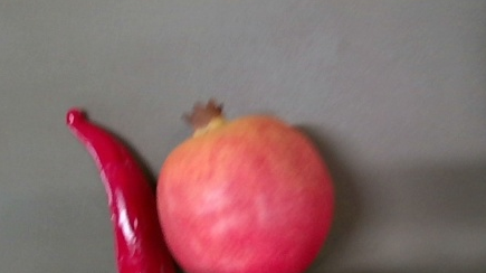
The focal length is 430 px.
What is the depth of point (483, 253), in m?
0.209
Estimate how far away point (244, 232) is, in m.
0.168
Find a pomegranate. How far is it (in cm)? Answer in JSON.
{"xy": [246, 189], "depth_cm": 17.0}
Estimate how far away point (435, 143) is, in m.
0.212
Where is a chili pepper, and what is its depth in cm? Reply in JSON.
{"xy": [143, 256], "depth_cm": 24.0}
